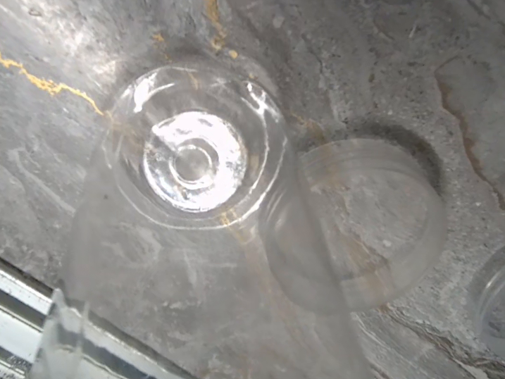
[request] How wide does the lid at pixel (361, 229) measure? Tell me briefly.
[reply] Just about 1.7 inches.
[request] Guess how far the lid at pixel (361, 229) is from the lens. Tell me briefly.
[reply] Roughly 7.4 inches from the viewpoint.
